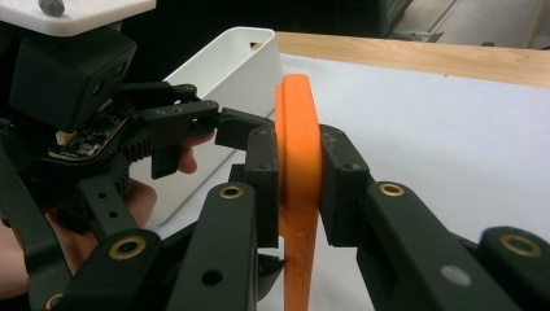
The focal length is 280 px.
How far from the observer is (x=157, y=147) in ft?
0.533

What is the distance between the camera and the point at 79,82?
0.345 feet

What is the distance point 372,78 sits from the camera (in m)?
0.393

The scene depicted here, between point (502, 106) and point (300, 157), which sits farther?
point (502, 106)

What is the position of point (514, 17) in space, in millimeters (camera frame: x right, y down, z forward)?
(1295, -745, 1515)

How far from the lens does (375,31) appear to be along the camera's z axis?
155.3 centimetres

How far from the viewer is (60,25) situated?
0.097m

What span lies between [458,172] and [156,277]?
0.282m

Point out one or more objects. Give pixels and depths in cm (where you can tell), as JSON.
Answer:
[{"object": "phone case", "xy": [297, 130], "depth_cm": 9.4}, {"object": "white bin", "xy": [234, 58]}]

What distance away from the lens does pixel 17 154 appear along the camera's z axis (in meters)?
0.107

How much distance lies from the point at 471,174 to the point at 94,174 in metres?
0.292

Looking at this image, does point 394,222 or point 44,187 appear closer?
point 394,222

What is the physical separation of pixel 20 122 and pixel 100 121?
0.099 ft

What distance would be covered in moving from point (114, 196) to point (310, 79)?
0.373 meters

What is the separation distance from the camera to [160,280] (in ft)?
0.204

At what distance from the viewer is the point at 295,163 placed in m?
0.089

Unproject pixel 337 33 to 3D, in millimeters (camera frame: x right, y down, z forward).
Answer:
(329, -635, 1459)

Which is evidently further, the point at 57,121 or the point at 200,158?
the point at 200,158
